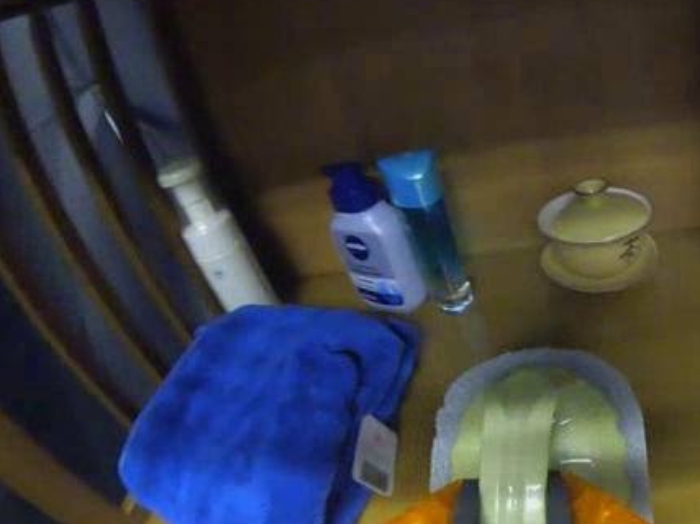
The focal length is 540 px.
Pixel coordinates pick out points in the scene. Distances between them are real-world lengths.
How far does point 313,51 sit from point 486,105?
16.0 centimetres

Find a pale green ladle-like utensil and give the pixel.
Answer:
[530,449]

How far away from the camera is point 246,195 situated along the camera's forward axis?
1.803 feet

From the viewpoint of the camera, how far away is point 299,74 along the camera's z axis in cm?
45.4

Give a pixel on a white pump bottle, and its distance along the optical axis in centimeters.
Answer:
[217, 236], 44.2 centimeters

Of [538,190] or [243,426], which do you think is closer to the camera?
[243,426]

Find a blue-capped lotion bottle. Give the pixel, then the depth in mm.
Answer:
(369, 246), 426 mm

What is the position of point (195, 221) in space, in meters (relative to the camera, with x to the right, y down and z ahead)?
(-0.131, -0.038, 0.436)

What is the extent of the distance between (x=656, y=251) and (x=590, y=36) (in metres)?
0.211

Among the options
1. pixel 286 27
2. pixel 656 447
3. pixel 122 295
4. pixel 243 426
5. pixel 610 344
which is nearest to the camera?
pixel 656 447

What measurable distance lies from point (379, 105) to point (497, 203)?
0.149 metres

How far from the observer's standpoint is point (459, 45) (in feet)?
1.301

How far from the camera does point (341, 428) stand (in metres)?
0.286

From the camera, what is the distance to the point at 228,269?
17.80 inches

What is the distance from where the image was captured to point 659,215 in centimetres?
42.9

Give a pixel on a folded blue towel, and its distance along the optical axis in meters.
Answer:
(259, 421), 0.305 meters

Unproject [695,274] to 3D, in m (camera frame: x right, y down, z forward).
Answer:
(0.276, 0.011, 0.368)

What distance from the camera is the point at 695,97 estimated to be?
35.3 centimetres

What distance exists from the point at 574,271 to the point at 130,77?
16.30 inches

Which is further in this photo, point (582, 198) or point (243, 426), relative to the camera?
point (582, 198)

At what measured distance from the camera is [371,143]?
47.5 cm
